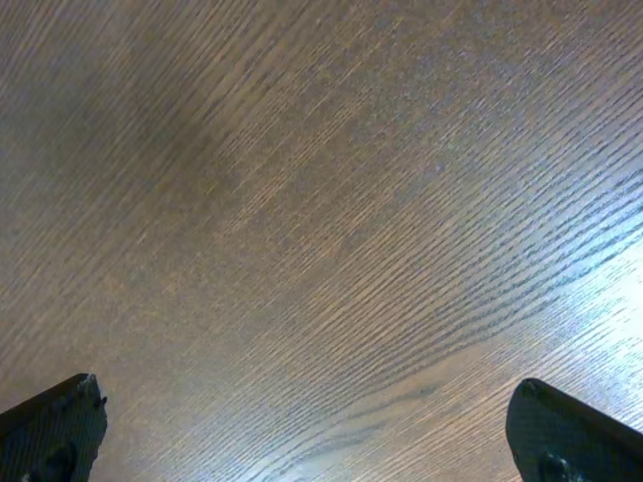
Along the viewing direction, how far away is pixel (433, 68)? Use mm. Format: JSON

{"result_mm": 198}

In this picture, how far from the camera is pixel (323, 85)? Use mm. Format: JSON

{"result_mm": 206}

depth from camera for pixel (561, 24)
Use mm. Format: JSON

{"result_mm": 188}

How much distance separates the camera from pixel (125, 372)? Use mm. Format: JSON

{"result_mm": 261}

